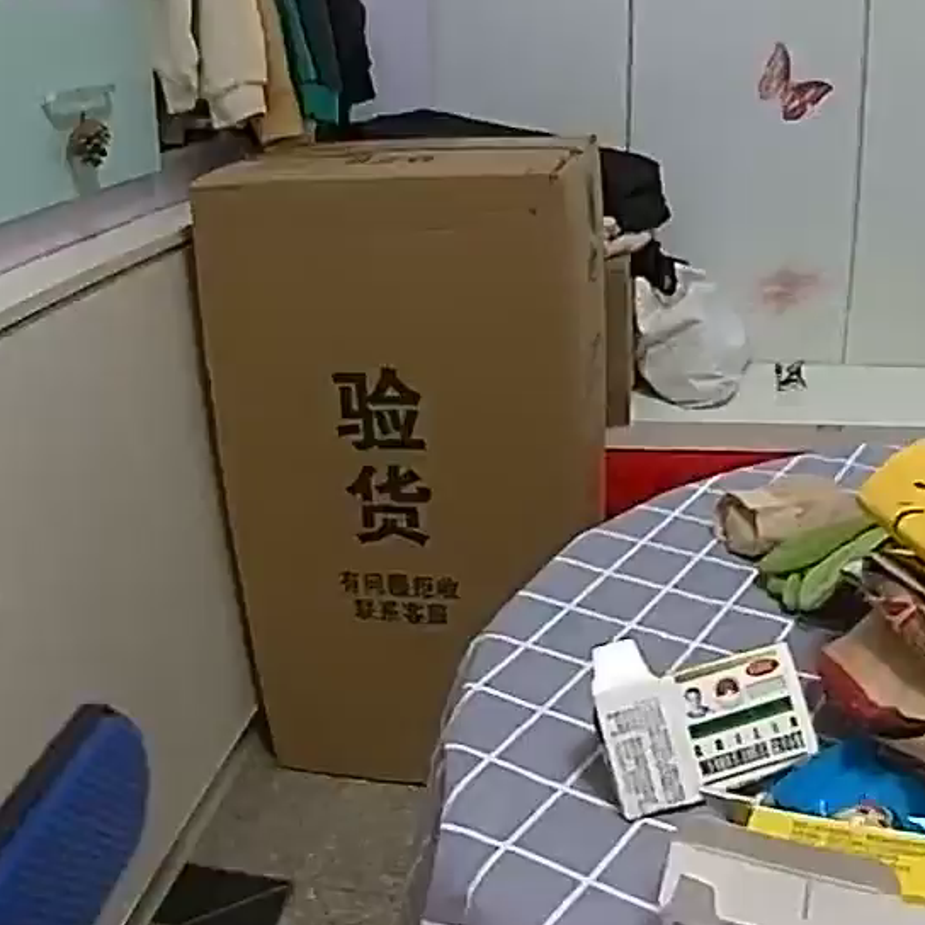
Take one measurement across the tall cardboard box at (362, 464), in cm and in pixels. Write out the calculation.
True size ≈ 47.1 cm
Endpoints: (224, 472), (602, 452)
Size in the image = √((602 − 224)² + (472 − 452)²) = 379 px
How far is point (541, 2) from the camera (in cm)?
170.7
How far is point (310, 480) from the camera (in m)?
1.253
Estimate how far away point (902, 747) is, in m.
0.353
